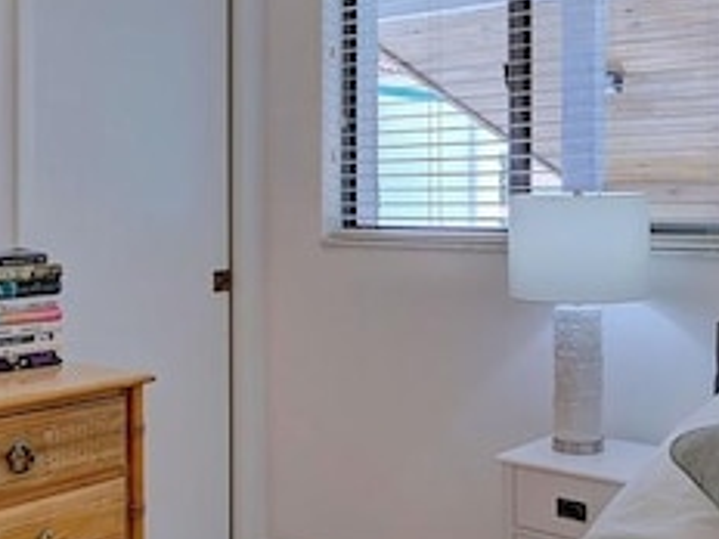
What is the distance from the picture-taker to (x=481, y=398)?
2927 mm

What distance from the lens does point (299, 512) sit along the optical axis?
3.42 meters

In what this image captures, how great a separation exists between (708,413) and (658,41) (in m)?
1.07

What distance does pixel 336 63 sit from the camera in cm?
325

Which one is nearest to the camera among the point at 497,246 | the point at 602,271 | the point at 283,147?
the point at 602,271

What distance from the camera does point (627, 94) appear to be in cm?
264

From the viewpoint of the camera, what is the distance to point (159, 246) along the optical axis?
3216 mm

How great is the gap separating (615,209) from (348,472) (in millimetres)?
1376

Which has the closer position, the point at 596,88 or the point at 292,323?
the point at 596,88

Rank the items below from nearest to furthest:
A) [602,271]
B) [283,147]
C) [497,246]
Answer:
[602,271] → [497,246] → [283,147]

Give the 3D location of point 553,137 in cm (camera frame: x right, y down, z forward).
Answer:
(54, -37, 279)

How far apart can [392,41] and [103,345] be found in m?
1.30

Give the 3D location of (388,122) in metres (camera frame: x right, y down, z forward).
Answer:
(0.09, -0.47, 3.18)

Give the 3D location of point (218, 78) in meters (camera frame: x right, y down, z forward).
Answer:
(-0.47, -0.64, 3.35)

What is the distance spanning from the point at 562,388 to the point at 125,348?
1383mm

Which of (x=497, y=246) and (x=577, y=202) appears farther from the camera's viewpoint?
(x=497, y=246)

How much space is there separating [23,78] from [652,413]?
1.91 metres

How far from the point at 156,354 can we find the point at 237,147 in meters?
0.73

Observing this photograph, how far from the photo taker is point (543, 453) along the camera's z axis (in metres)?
2.49

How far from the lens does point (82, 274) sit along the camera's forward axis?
3.03 meters

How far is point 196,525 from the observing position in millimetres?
3365

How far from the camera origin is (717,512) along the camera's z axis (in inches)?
63.9
